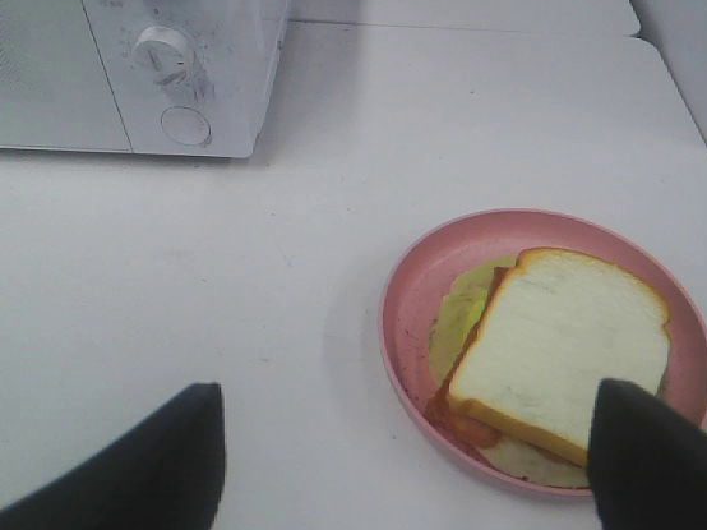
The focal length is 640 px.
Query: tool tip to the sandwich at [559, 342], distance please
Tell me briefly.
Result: About 10.4 inches.
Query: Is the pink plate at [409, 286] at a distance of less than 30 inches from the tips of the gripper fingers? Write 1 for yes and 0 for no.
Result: 1
